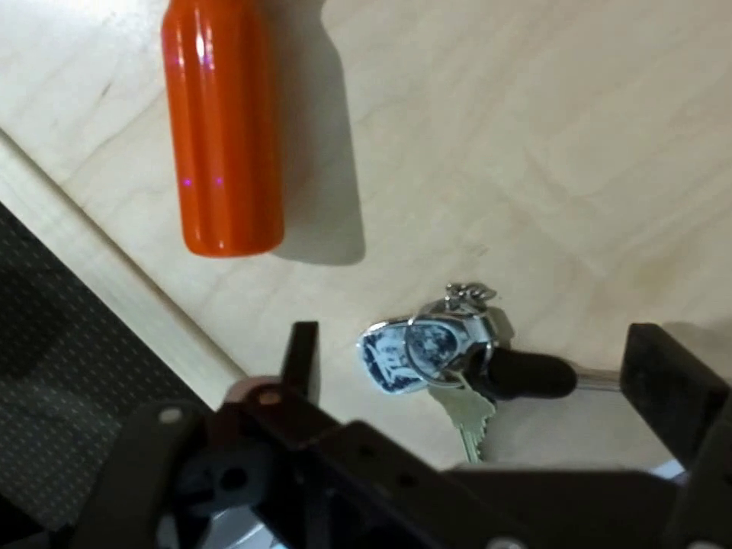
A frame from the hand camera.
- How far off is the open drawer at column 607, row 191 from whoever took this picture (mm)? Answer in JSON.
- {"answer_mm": 162}
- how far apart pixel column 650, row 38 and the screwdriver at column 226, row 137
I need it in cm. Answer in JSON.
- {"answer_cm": 12}
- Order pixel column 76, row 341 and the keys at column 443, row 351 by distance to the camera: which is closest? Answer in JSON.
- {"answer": "keys at column 443, row 351"}
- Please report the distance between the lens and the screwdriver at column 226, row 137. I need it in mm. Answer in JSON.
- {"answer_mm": 141}
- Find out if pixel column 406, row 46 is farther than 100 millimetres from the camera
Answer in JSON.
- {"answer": true}
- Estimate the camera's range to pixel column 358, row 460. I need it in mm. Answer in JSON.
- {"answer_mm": 88}
